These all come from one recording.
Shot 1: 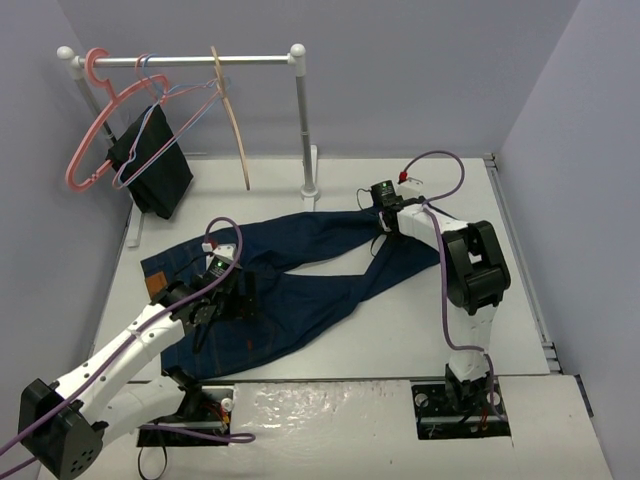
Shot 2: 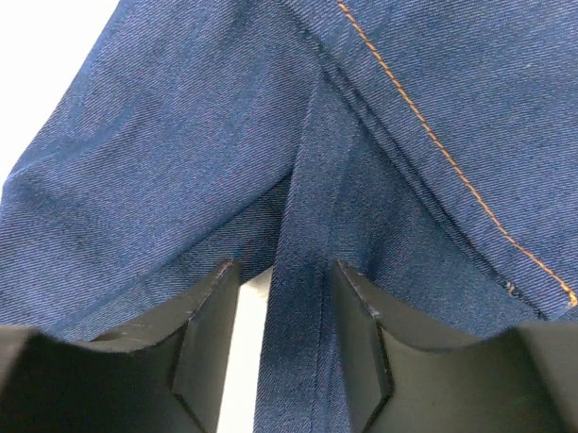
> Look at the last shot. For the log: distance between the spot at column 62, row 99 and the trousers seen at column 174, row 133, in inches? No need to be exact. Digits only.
2
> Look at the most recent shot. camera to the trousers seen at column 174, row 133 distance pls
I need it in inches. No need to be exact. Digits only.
5
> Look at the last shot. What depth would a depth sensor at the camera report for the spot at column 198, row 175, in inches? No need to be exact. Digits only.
5
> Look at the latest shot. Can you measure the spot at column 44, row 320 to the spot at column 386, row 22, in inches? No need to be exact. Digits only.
7
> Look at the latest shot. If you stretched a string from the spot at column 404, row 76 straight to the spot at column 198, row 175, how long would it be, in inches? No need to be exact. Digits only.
3
